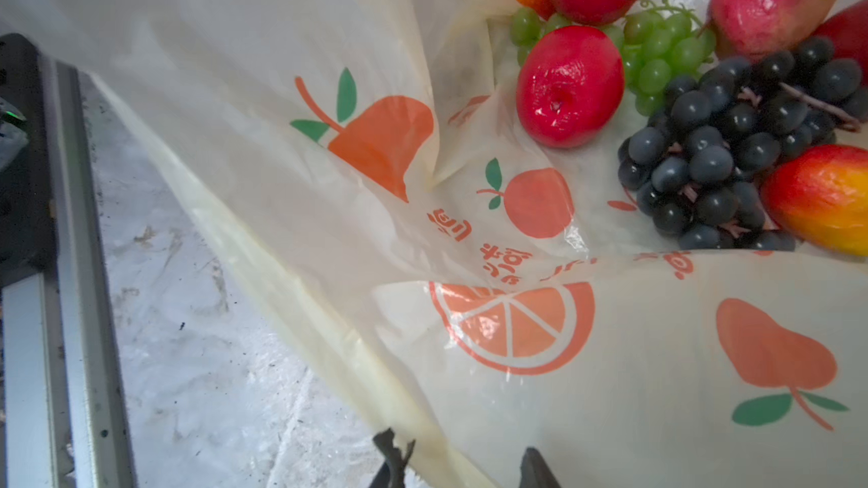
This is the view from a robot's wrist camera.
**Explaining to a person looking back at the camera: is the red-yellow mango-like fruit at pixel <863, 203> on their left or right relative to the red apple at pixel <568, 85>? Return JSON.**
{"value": "left"}

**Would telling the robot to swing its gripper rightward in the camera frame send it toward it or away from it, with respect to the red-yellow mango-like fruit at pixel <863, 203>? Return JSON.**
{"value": "toward it"}

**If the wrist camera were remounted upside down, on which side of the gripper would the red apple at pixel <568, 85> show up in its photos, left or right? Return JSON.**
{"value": "left"}

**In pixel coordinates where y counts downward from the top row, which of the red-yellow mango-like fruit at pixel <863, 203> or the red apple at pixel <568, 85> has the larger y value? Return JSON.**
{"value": "the red-yellow mango-like fruit"}

